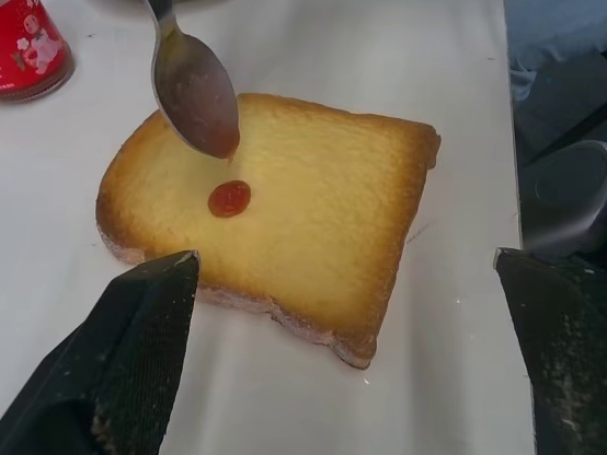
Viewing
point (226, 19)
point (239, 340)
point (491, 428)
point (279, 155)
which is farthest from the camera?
point (226, 19)

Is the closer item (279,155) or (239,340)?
(239,340)

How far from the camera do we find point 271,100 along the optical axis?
0.207 metres

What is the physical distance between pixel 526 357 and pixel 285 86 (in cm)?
19.4

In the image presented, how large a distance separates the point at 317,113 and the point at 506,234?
9.9cm

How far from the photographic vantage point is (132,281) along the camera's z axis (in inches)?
3.07

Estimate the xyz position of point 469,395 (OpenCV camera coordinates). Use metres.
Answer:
(0.057, 0.058, 0.146)

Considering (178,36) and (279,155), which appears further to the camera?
(279,155)

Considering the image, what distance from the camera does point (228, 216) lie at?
0.170 m

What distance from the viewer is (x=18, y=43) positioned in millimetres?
222

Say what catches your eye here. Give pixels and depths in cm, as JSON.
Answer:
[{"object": "jam", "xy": [230, 197], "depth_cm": 17.5}]

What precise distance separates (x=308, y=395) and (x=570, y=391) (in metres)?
0.094

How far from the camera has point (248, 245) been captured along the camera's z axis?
0.163m

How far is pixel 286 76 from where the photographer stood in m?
0.246

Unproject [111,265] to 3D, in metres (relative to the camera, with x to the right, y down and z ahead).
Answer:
(-0.082, 0.016, 0.186)

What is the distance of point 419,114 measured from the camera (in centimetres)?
22.1

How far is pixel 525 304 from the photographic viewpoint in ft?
0.291

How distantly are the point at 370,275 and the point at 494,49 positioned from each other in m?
0.173
